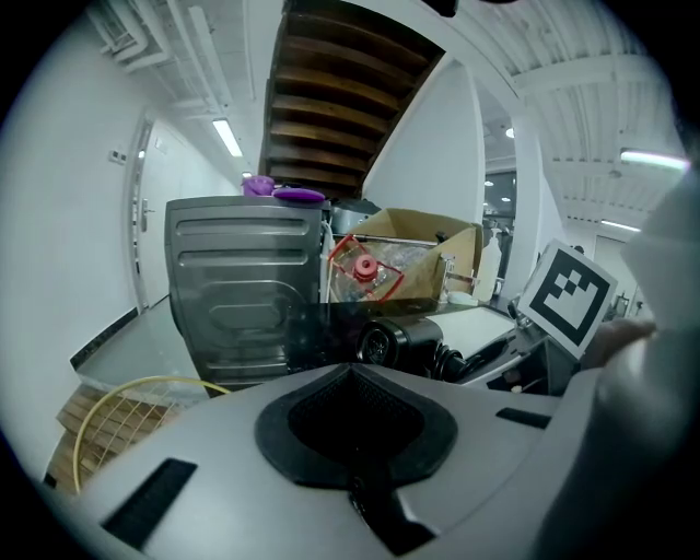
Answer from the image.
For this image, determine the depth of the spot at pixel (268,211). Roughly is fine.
about 17 in
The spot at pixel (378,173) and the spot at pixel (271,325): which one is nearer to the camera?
the spot at pixel (271,325)
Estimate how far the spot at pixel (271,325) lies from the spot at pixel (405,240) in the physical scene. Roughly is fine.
about 25 in
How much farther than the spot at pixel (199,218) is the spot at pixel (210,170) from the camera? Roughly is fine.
about 66 in
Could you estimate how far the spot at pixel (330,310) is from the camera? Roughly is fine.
about 16 in
